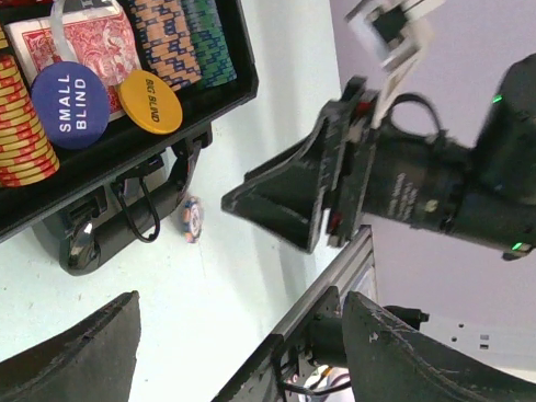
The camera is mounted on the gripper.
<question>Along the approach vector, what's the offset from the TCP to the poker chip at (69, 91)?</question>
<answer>5.9 in.</answer>
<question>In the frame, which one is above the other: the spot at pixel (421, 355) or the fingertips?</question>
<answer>The fingertips.</answer>
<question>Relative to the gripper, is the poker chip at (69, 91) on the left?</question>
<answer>Yes.</answer>
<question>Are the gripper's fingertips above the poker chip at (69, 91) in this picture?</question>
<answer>No.</answer>
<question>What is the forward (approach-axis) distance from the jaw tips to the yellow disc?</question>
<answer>7.5 in.</answer>
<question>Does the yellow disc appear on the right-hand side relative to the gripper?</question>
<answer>No.</answer>
